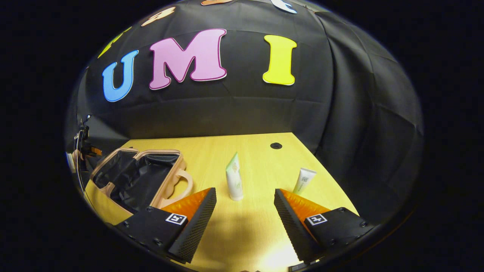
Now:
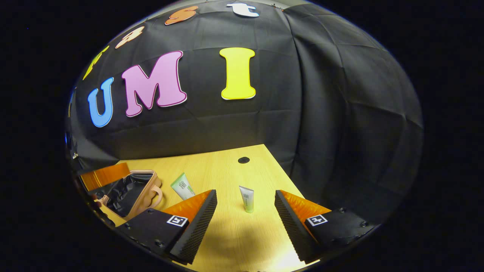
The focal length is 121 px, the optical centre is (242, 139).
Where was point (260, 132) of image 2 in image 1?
[291, 121]
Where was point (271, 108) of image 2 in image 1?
[306, 98]
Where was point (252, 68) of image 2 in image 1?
[293, 58]
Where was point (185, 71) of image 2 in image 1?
[227, 49]
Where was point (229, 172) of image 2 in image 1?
[263, 157]
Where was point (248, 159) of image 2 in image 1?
[280, 145]
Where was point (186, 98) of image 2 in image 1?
[225, 75]
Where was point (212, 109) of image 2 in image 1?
[250, 90]
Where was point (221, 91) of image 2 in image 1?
[262, 73]
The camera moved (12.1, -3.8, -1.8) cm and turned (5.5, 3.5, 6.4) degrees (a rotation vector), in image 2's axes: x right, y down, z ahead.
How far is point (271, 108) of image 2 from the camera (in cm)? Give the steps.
Match in image 1: (306, 98)
Lens distortion: too large to triangulate
Estimated depth ≈ 60.4 cm
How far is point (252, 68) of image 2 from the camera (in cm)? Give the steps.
Match in image 1: (293, 58)
Lens distortion: too large to triangulate
Estimated depth ≈ 48.7 cm
